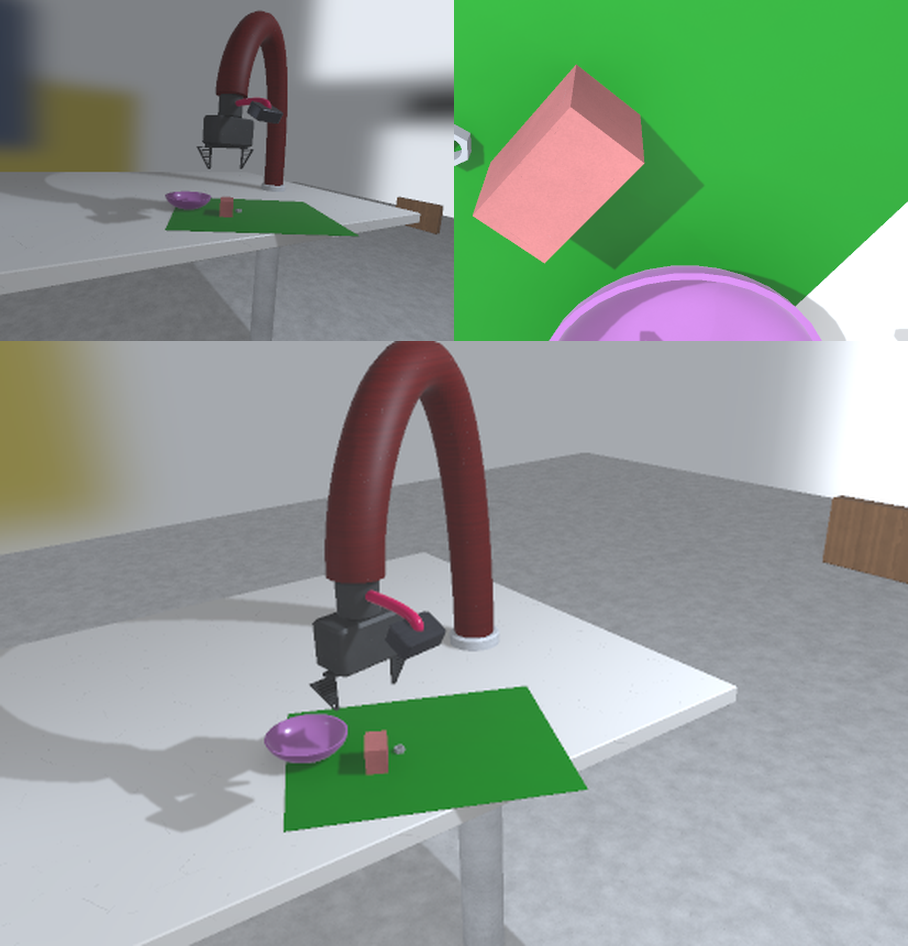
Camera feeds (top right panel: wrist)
Question: What's the z-distance of the spot at pixel <568, 86> from the camera?
[1] 106 millimeters
[2] 415 millimeters
[3] 210 millimeters
Answer: 3

Question: What's the z-distance of the spot at pixel <859, 136> from the camera?
[1] 119 millimeters
[2] 246 millimeters
[3] 510 millimeters
Answer: 2

Question: What's the z-distance of the block near <561, 165> from the camera?
[1] 142 millimeters
[2] 200 millimeters
Answer: 2

Question: What's the z-distance of the spot at pixel <860, 45> from the camera?
[1] 229 millimeters
[2] 416 millimeters
Answer: 1

Question: What's the z-distance of the spot at pixel <885, 128> from the camera?
[1] 246 millimeters
[2] 68 millimeters
[3] 36 millimeters
[4] 129 millimeters
Answer: 1

Question: What's the z-distance of the spot at pixel <577, 247> from the camera?
[1] 508 millimeters
[2] 994 millimeters
[3] 133 millimeters
[4] 259 millimeters
Answer: 4

Question: Let me know the depth of the spot at pixel <545, 194>.
[1] 205 millimeters
[2] 416 millimeters
Answer: 1

Question: Compute the depth of the spot at pixel <698, 229> in camera coordinates.
[1] 519 millimeters
[2] 260 millimeters
[3] 1036 millimeters
[4] 2066 millimeters
Answer: 2

